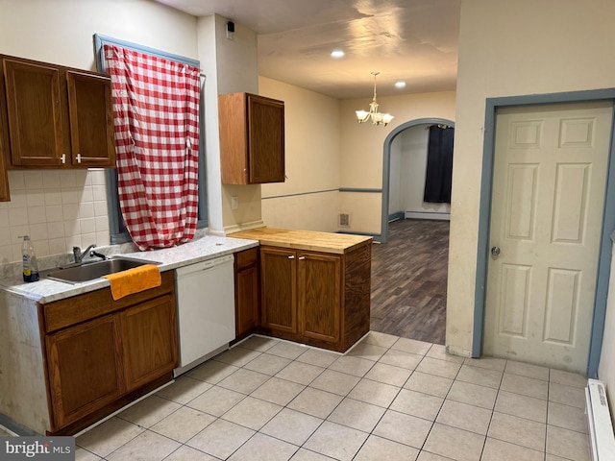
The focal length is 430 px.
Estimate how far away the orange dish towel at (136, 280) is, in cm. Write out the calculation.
Edges: (110, 288), (160, 271)
Real span ≈ 31.1 cm
Span in the image = √((160 - 110)² + (288 - 271)²) = 53 px
Distance from the camera = focal length · real span / span in the image = 430 · 31.1 / 53 = 252.3 cm
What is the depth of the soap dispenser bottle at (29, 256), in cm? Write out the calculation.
Edges: (24, 235), (31, 282)
Real span ≈ 26.4 cm
Span in the image = √((31 - 24)² + (282 - 235)²) = 48 px
Distance from the camera = focal length · real span / span in the image = 430 · 26.4 / 48 = 236.5 cm
